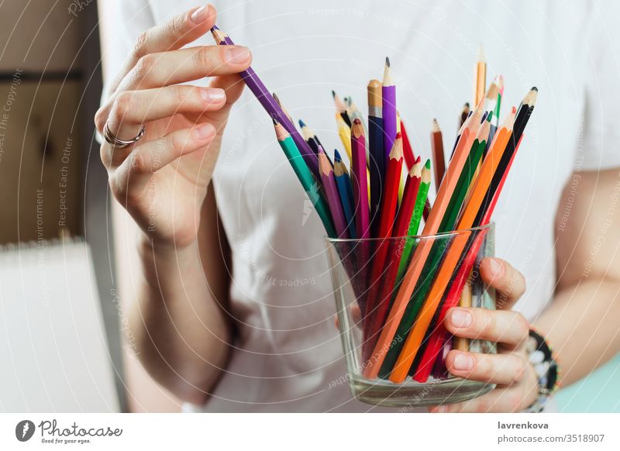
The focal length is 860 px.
**In this picture, how far from the camera is the green pencil located at (437, 251)? (in m) Just the number.**
0.449

**If I'm looking through this camera, how far away is the orange pencil located at (452, 254)? (in m) Just the number.**
0.451

**Of the two, the clear glass cup and the surface at (446, 73), which is closest to the camera?**
clear glass cup

**0.3 meters — is the colored pencil located at (457, 251) closer than that to the camera?**
no

**How long would a straight line from the clear glass cup located at (394, 335) to the red pencil located at (384, 243) be? (in m) Just the number.**
0.052

**Looking at this photo, would you say the red pencil located at (384, 243) is nearer to the camera than the surface at (293, 58)?**
yes

**depth of the surface at (50, 230)
(in m) Just the number.**
0.528

